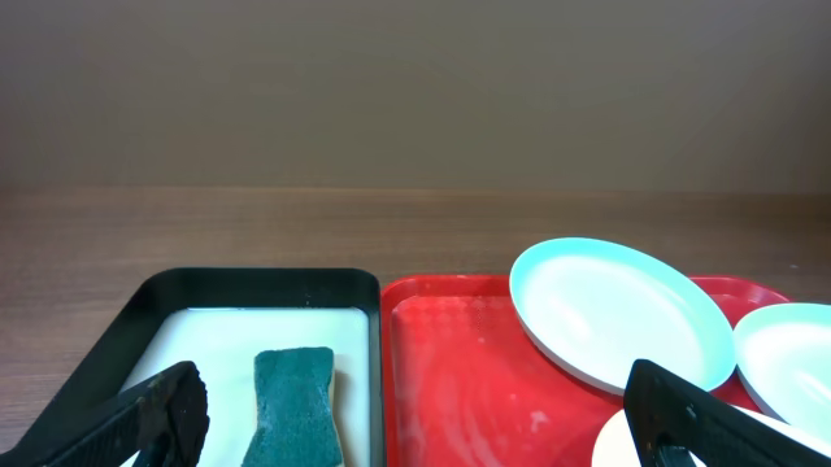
If the gripper closed right now aiming at the green sponge, on which side of the gripper, from the camera's view, would the green sponge be left behind, left or right?

left

Is the gripper's horizontal pixel coordinate smaller or larger than the green sponge's, when x is measured from the right edge of the camera image?

smaller

